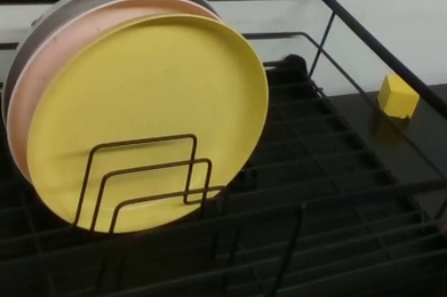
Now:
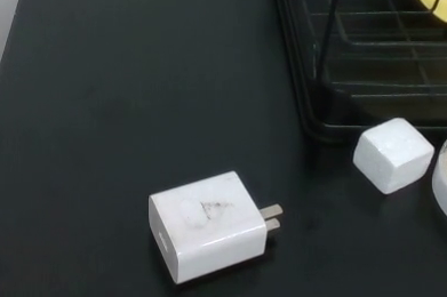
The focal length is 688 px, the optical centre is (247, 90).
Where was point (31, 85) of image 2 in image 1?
out of view
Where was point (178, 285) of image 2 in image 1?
out of view
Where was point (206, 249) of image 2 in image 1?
out of view
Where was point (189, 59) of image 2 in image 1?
out of view
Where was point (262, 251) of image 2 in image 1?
out of view
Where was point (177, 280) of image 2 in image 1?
out of view
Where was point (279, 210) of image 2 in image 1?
out of view
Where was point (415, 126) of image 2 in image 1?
out of view
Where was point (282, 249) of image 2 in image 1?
out of view
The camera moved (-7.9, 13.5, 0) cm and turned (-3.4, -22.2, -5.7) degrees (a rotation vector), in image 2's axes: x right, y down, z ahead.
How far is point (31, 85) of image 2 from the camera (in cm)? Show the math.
Same point in image 1: out of view, so can't triangulate
Depth ≈ 50.9 cm
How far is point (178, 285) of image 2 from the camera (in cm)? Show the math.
Same point in image 1: out of view, so can't triangulate
Depth ≈ 38.3 cm
